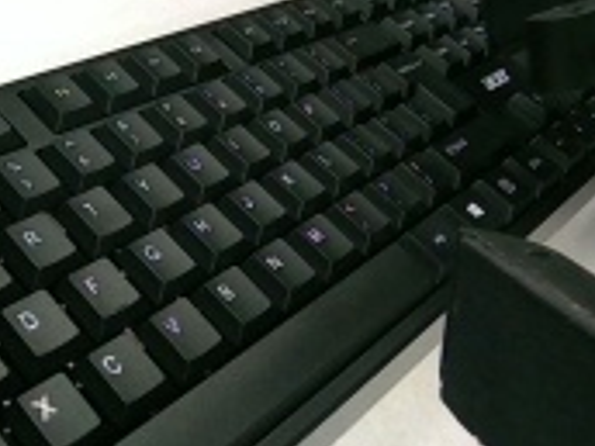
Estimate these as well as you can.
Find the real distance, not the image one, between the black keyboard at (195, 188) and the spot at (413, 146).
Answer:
90 mm
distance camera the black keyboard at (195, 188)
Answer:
204 mm
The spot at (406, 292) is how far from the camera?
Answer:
214 mm
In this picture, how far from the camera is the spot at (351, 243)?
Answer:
214 mm
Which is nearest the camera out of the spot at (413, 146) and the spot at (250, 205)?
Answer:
the spot at (250, 205)
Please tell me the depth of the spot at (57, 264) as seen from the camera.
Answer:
167 mm
